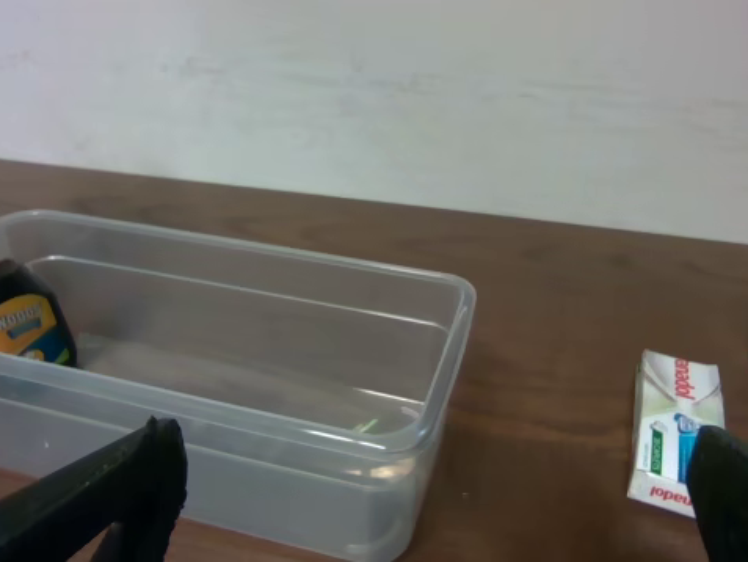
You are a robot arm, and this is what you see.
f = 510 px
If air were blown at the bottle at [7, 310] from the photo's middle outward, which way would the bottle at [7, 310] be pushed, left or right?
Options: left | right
left
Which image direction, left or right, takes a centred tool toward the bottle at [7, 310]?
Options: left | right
left
